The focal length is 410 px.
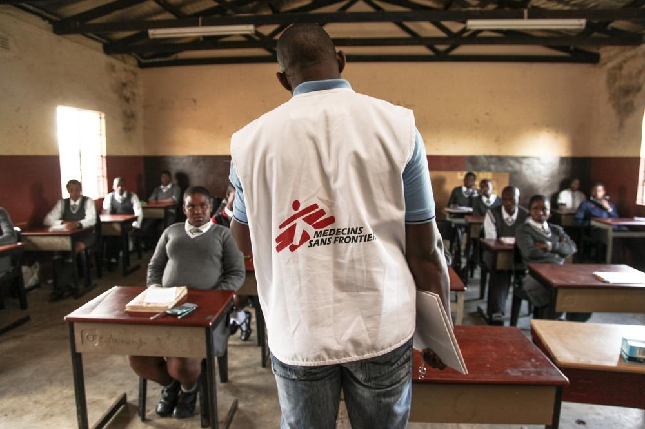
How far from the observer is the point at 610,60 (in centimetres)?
698

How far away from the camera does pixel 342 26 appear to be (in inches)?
294

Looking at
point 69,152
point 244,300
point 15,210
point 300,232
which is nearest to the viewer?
point 300,232

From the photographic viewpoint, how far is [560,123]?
25.0ft

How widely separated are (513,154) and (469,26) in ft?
11.1

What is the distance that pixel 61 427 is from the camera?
7.32 ft

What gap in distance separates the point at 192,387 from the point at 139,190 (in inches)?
246

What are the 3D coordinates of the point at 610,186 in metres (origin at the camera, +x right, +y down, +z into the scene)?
(4.83, -0.47, 6.85)

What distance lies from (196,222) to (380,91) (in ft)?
20.0

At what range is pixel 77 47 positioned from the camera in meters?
5.96

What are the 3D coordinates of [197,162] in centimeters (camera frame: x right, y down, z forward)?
(-243, -101, 791)

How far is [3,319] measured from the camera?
146 inches

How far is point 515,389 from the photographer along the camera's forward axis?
1407 millimetres

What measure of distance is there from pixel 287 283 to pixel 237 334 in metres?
2.80

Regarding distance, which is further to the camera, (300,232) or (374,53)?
(374,53)

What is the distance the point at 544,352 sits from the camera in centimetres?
174

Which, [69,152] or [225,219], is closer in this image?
[225,219]

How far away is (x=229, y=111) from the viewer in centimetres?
785

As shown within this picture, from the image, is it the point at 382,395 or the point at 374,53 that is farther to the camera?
the point at 374,53

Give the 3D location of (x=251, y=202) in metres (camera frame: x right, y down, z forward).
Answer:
(-0.15, -0.03, 0.87)

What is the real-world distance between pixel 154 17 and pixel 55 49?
1.56 m

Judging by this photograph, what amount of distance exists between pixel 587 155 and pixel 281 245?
8.51 m

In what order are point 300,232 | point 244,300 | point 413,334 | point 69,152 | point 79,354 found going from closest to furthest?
point 300,232 → point 413,334 → point 79,354 → point 244,300 → point 69,152
